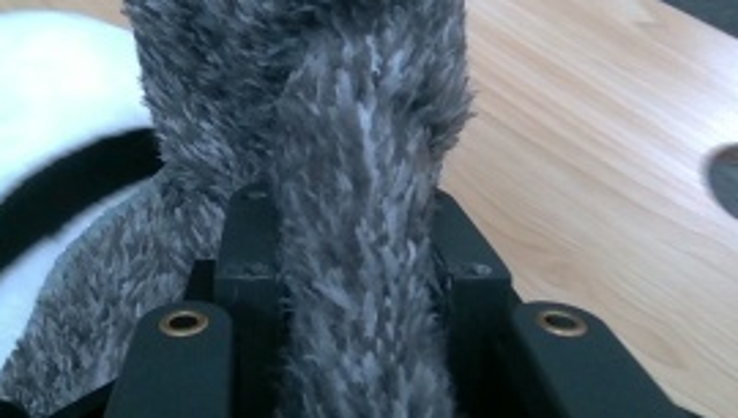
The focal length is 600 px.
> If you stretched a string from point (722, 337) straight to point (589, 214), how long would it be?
0.072 m
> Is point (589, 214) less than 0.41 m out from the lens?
yes
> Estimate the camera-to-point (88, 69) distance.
0.181 m
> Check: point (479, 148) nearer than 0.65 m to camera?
yes
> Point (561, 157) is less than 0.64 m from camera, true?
yes
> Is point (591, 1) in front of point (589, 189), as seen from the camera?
no
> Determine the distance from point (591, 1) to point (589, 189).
0.133 m
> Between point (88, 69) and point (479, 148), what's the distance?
0.194 m
